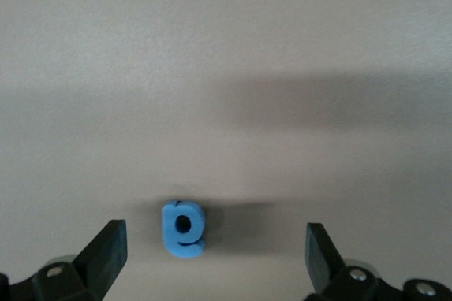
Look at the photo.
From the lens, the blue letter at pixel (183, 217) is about 0.181 metres away.
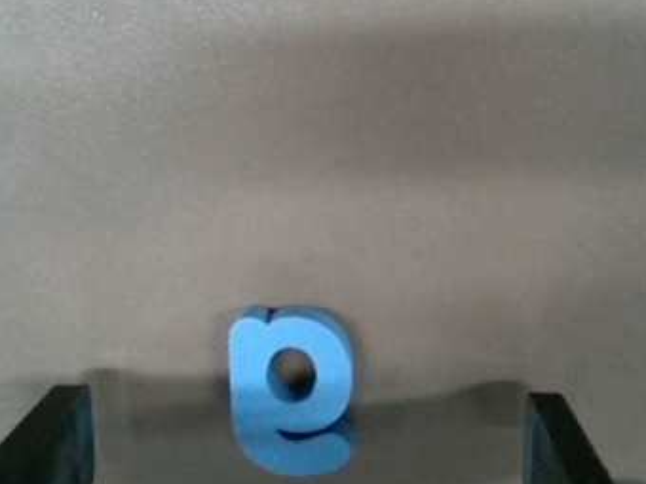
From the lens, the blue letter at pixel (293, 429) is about 0.143 metres away.
